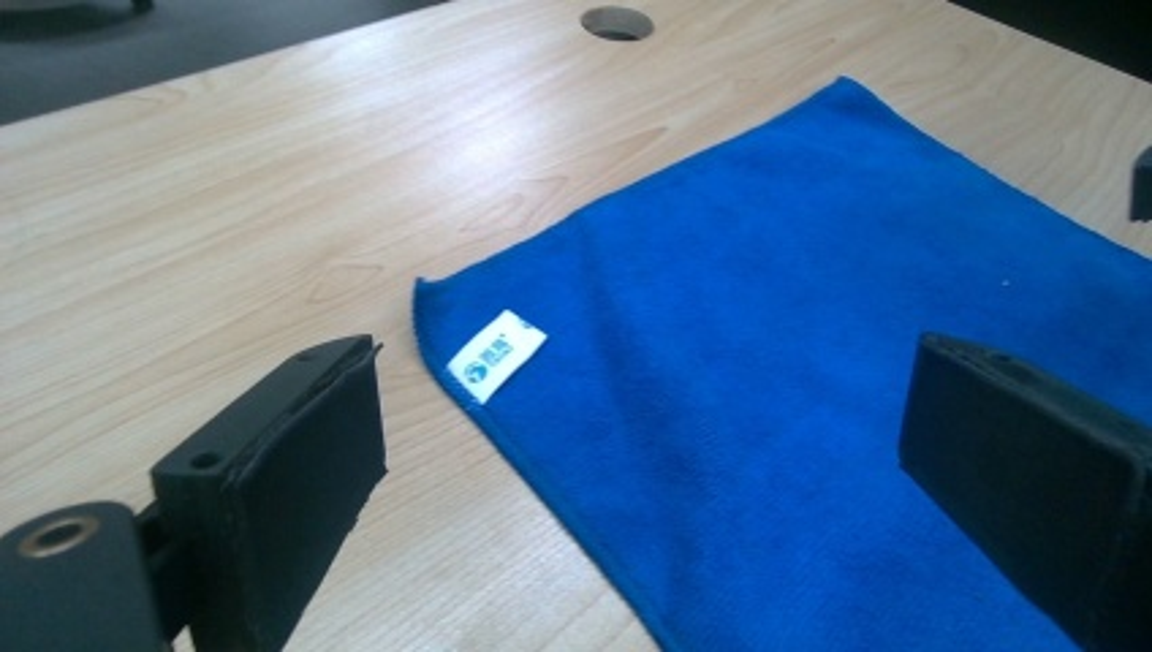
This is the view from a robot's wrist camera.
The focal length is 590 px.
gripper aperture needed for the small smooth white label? 20 mm.
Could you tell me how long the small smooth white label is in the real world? 36 mm.
